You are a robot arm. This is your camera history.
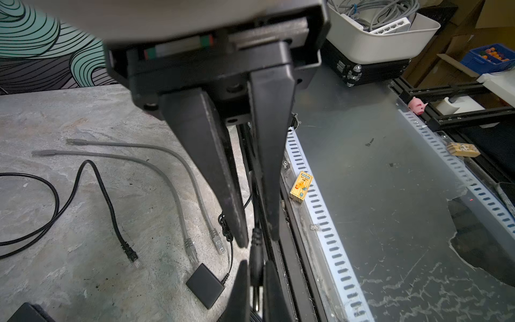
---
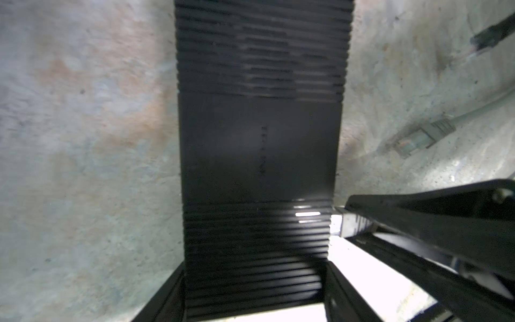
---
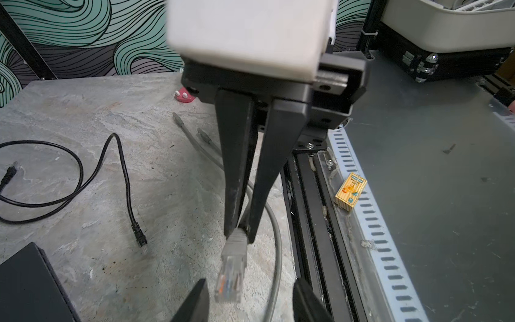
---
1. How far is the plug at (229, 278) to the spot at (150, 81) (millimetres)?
Roughly 641 mm
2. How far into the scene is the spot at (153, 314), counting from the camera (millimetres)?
Roughly 245 mm
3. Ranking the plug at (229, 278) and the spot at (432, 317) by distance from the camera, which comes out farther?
The spot at (432, 317)
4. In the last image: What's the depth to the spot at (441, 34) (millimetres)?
Roughly 466 mm
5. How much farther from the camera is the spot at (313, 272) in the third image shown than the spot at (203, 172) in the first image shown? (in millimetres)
188 mm
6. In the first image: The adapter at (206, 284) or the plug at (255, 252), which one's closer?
The plug
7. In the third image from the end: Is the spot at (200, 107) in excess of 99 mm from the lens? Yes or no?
No
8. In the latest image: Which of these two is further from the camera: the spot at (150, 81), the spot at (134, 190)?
The spot at (150, 81)
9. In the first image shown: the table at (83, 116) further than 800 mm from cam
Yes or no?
No
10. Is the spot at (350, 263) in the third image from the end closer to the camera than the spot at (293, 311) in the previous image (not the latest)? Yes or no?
No
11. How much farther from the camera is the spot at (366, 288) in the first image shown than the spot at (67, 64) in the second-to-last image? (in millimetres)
220 mm
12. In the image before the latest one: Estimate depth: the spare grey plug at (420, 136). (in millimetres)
Roughly 122 mm
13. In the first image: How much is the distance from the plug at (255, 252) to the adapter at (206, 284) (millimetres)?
Roughly 238 mm
